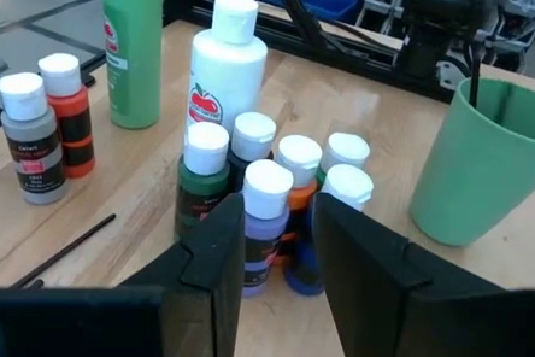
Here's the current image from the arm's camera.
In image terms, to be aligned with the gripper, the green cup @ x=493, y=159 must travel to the left.
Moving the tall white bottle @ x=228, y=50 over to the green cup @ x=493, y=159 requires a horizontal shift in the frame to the right.
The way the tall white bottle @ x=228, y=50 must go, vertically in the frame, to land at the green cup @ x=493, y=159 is down.
